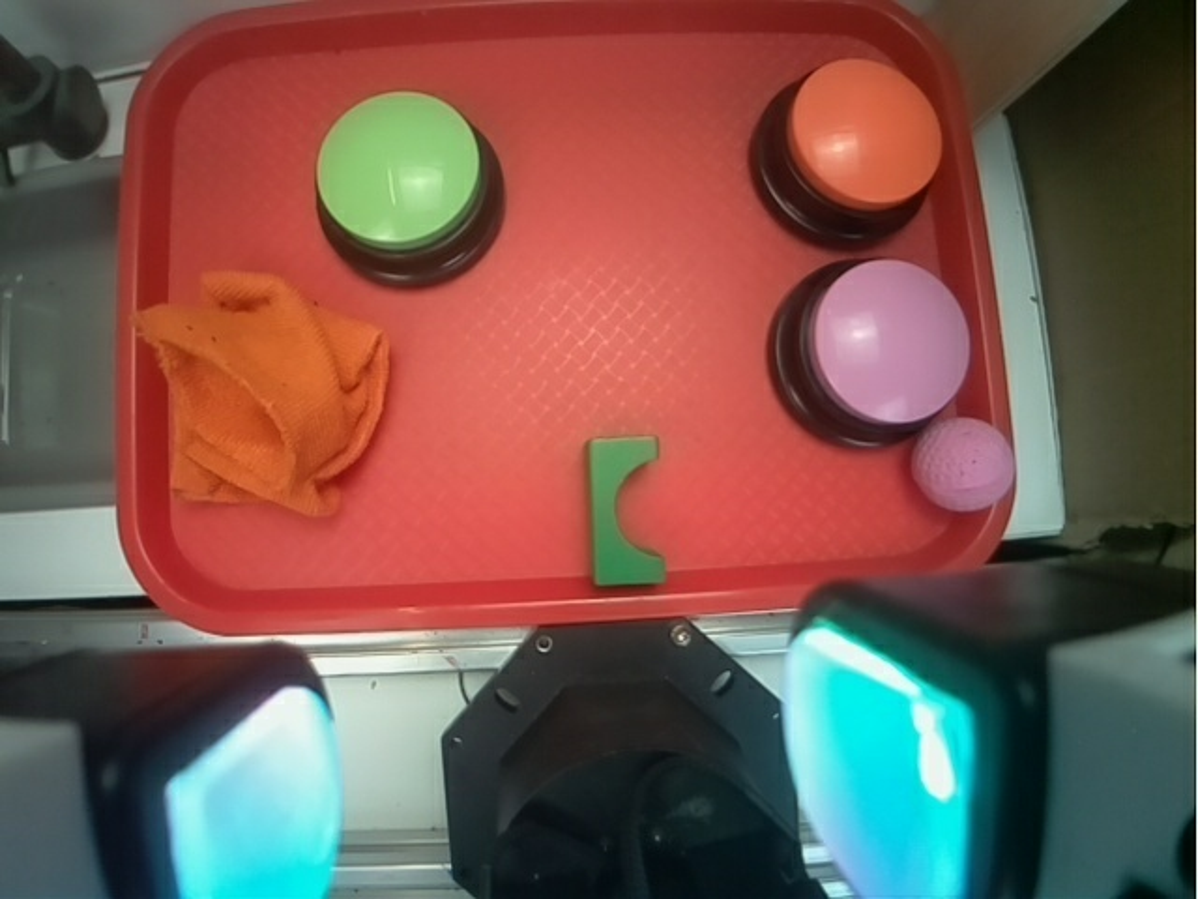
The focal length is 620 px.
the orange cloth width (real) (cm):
8.6
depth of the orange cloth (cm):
22.2
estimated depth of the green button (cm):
25.6
